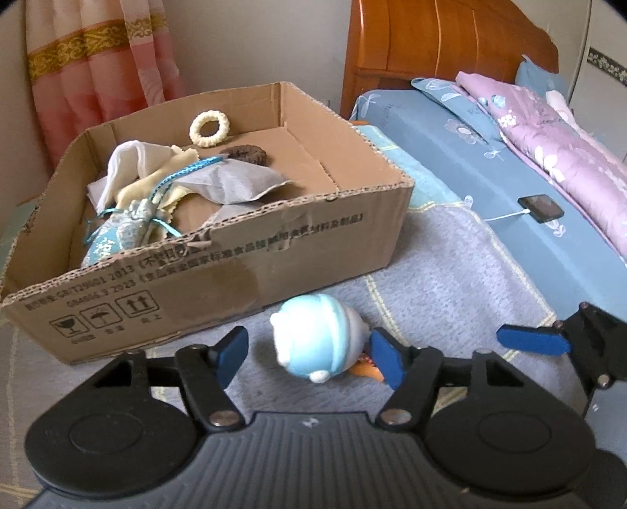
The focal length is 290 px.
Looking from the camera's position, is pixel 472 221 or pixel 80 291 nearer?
pixel 80 291

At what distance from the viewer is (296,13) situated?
2.439ft

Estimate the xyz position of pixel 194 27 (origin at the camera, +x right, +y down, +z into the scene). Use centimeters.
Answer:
(-37.4, -76.2, 65.4)

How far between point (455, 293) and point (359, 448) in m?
0.183

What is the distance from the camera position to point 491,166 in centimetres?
60.2

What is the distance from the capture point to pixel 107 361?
0.152 metres

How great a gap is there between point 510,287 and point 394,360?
0.173m

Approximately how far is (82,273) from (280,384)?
0.399 feet

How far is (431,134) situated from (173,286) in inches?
30.30

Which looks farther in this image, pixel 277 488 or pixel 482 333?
pixel 482 333

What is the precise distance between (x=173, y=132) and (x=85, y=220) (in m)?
0.148

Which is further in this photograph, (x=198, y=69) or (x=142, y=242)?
(x=198, y=69)

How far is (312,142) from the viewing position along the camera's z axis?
10.93 inches

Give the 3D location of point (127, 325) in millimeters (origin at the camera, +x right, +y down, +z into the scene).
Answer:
(-105, 36, 142)

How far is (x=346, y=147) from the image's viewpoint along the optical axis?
21.9 centimetres

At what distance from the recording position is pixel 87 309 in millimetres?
119

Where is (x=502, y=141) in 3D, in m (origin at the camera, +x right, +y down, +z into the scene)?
(0.594, -0.376, 0.701)

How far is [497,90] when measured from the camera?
68.1 cm

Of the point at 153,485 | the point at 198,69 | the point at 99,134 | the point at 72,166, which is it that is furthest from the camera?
the point at 198,69

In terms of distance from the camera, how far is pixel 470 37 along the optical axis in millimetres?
834

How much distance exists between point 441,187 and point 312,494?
326 mm

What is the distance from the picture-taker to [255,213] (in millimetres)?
127

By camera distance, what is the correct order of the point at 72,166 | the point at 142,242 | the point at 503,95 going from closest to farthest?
the point at 142,242, the point at 72,166, the point at 503,95
